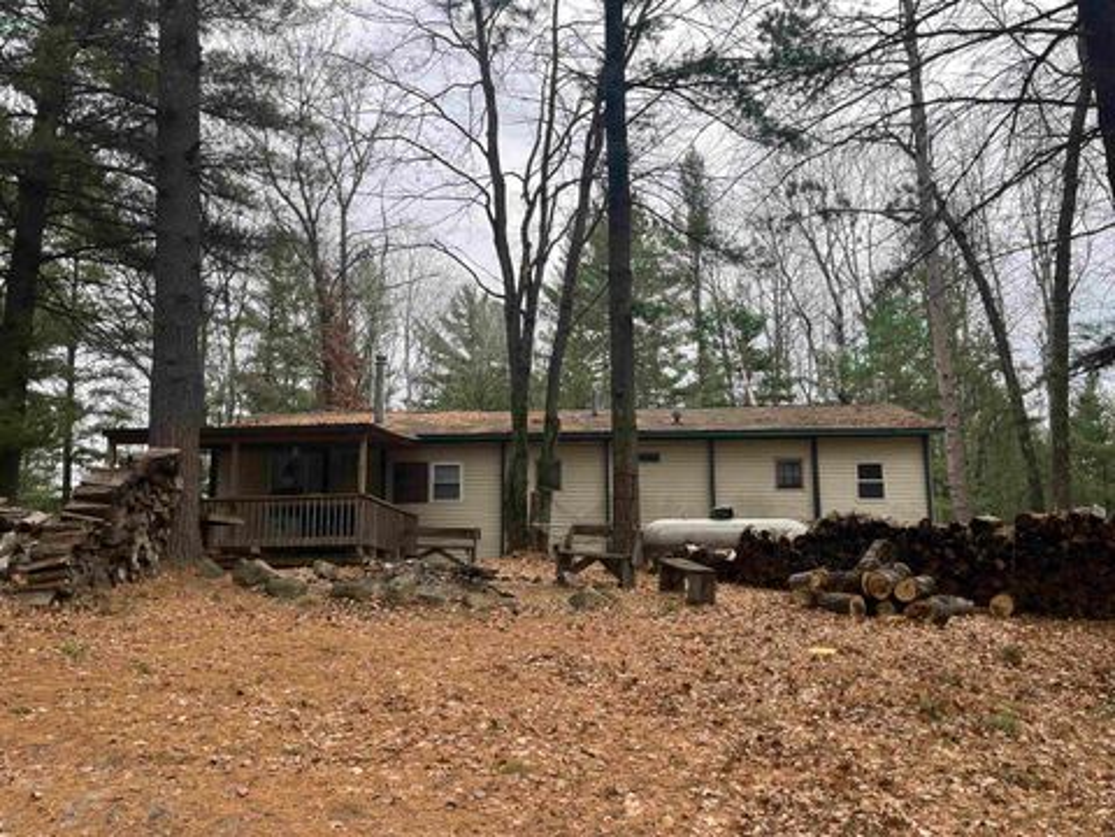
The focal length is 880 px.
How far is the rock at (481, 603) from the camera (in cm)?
896.1
